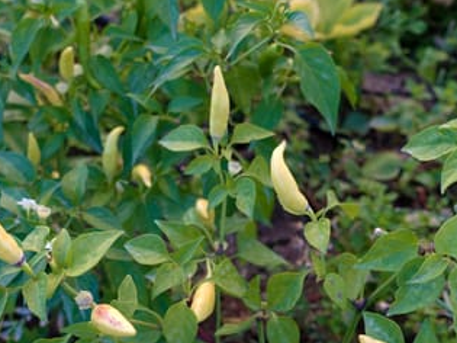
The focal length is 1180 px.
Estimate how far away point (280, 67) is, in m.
0.72
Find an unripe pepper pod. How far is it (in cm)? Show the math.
Location: (219, 106)
Opposite edges: (216, 143), (218, 66)
Size in pixels = √((218 − 216)² + (143 − 66)²) = 77 px
True size ≈ 4.1 cm
Depth = focal length × true size / size in pixels = 1180 × 4.1 / 77 = 62.8 cm
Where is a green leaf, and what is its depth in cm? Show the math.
Location: (319, 80)
Opposite edges: (306, 44), (335, 130)
Size in pixels = √((335 − 306)² + (130 − 44)²) = 91 px
True size ≈ 5.0 cm
Depth = focal length × true size / size in pixels = 1180 × 5.0 / 91 = 64.8 cm
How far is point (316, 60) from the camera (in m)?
0.65
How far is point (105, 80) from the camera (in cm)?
71.6
